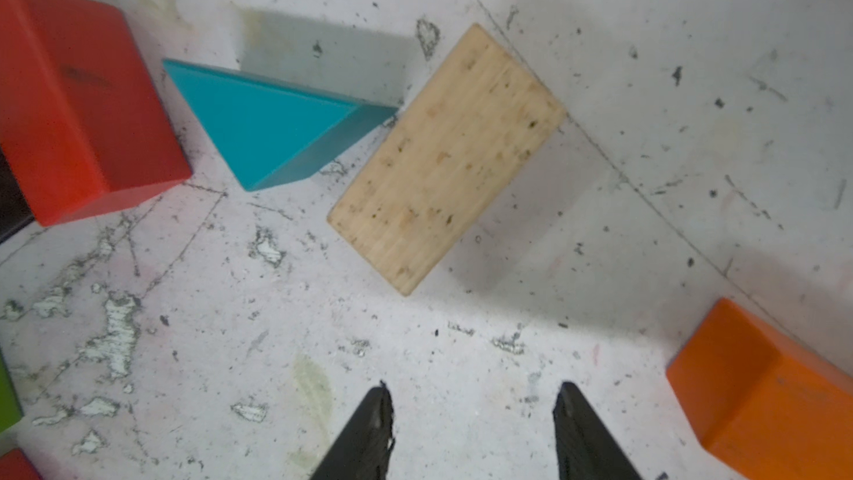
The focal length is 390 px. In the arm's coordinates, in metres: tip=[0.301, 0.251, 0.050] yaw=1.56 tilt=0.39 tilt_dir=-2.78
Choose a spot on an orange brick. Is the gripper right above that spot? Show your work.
Orange brick: pixel (832, 429)
Going straight down, the gripper lands at: (486, 338)
Gap right in the image: about 0.084 m
Gap up in the image: about 0.000 m
Image right, in the arm's axes = (cos(yaw), sin(yaw)) = (cos(1.56), sin(1.56)) = (0.011, 1.000)
Image up, in the arm's axes = (-sin(yaw), cos(yaw)) = (-1.000, 0.011)
Move = gap right * image right + gap up * image up = 0.084 * (0.011, 1.000) + 0.000 * (-1.000, 0.011) = (0.001, 0.084) m
Target = tip + move = (0.301, 0.251) + (0.001, 0.084) = (0.302, 0.335) m
Length of the move = sqrt(0.001^2 + 0.084^2) = 0.084 m
Lined up (within 0.02 m)? 0.084 >= 0.02, so no
